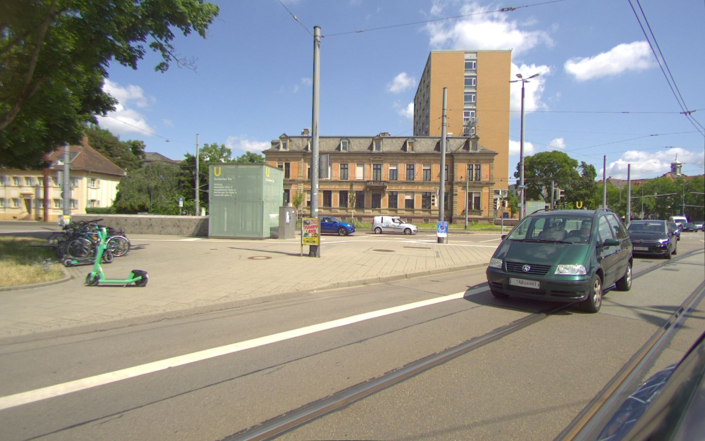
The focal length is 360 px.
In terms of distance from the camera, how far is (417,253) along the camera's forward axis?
1383 centimetres

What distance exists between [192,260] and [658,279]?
41.9ft

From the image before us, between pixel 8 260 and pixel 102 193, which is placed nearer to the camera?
pixel 8 260

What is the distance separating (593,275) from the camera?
5.88m

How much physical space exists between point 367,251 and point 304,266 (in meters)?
4.28

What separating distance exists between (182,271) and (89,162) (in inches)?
2410

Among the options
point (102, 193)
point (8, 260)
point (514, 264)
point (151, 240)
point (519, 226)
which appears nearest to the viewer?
point (514, 264)

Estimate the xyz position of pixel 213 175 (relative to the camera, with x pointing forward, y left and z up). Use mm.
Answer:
(20804, 7643, 2236)

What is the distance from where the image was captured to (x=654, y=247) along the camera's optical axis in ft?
50.0

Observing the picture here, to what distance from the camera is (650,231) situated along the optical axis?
1588 cm

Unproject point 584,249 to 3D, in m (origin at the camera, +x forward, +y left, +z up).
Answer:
(6.06, -3.94, -0.53)

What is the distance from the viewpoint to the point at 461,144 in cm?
5744

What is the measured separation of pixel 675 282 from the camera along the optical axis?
8.93m

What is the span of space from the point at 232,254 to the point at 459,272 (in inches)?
297

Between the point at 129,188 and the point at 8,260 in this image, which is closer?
the point at 8,260

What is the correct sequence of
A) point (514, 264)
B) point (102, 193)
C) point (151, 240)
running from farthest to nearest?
point (102, 193), point (151, 240), point (514, 264)

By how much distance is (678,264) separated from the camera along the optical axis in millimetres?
12631

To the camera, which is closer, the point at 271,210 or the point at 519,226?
the point at 519,226

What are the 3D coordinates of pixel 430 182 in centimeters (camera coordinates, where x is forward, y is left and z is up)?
(5634, -1279, 498)

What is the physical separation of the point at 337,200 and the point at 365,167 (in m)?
6.52

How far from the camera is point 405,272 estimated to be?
31.1 ft

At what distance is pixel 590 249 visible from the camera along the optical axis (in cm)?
604

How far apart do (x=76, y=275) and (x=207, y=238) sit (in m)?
13.5
